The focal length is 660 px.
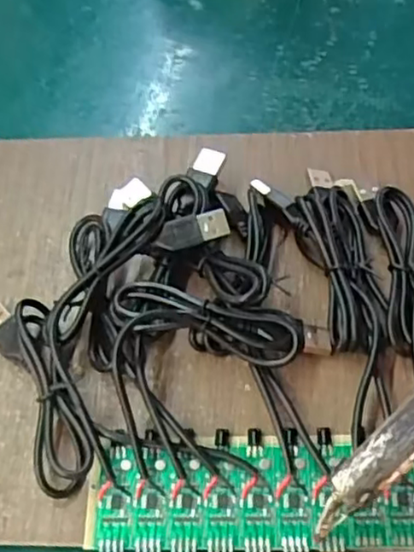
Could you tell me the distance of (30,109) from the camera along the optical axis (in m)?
0.40

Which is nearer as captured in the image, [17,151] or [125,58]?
[17,151]

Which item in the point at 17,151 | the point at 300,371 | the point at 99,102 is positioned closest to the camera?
the point at 300,371

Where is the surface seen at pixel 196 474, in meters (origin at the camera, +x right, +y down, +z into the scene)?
(-0.004, 0.077, 0.254)

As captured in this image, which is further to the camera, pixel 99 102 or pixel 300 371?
pixel 99 102

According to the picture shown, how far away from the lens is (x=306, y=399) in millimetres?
267

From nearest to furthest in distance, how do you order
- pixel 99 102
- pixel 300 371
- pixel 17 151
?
pixel 300 371
pixel 17 151
pixel 99 102

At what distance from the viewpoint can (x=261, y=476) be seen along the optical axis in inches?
9.92

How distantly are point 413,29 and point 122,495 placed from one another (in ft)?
1.11

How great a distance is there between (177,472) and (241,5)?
32.1 cm

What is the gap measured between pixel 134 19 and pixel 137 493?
320 mm

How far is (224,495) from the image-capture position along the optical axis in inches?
9.84

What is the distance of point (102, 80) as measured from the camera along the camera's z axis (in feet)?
1.34

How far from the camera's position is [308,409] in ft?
0.87

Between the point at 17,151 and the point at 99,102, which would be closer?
the point at 17,151

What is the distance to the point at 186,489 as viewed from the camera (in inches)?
9.90

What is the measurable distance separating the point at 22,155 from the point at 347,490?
23.4cm

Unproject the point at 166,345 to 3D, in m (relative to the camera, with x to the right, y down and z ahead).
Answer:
(-0.017, 0.030, 0.284)

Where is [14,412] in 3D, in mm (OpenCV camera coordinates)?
(-80, 57, 273)

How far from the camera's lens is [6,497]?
0.26m

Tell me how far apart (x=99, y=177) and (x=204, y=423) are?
14.1 centimetres

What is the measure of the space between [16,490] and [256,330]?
0.372 feet

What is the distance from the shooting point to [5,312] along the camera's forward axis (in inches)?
11.44
